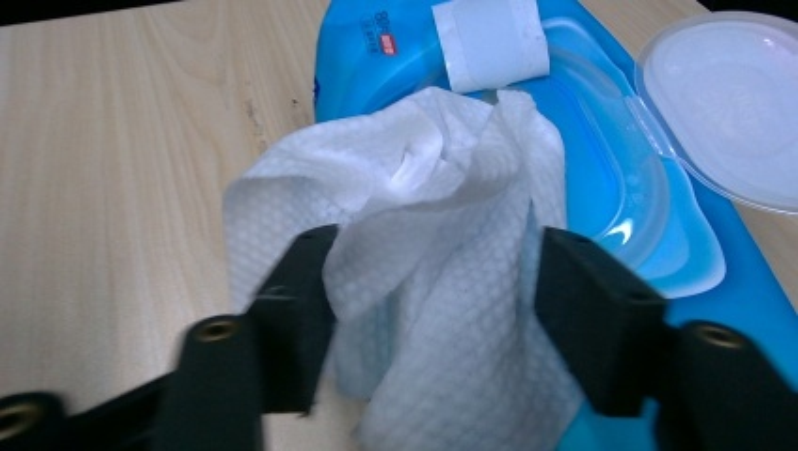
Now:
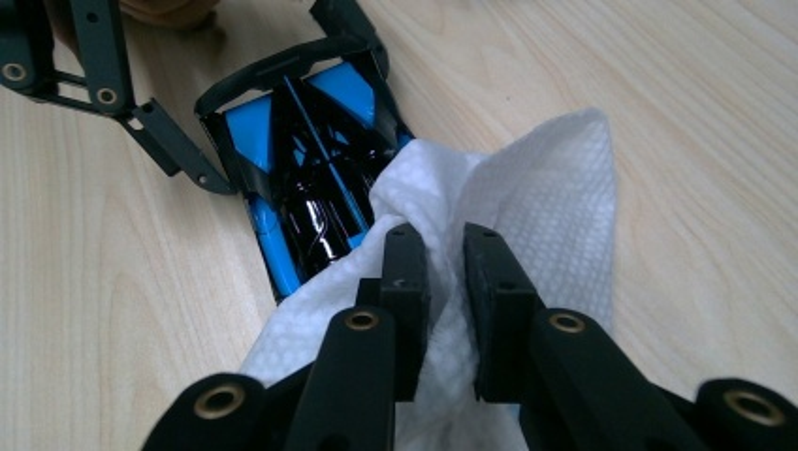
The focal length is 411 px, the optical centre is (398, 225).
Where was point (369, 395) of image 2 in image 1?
on the gripper
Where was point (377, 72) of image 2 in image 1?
moved
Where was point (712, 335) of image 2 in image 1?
out of view
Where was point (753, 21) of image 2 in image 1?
out of view
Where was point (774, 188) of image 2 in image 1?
out of view
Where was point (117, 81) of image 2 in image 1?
moved
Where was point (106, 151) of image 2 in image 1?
out of view
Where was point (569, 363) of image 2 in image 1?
on the gripper
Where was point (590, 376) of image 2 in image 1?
on the gripper
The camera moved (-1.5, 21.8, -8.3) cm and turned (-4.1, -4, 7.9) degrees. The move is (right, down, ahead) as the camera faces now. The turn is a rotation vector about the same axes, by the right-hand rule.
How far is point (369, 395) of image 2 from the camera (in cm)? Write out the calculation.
Same point in image 1: it moves with the camera, so can't triangulate
Depth by eye ~ 5.1 cm
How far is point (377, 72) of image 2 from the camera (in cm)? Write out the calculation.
Same point in image 1: it moved, so can't triangulate
Depth by eye ~ 15.3 cm
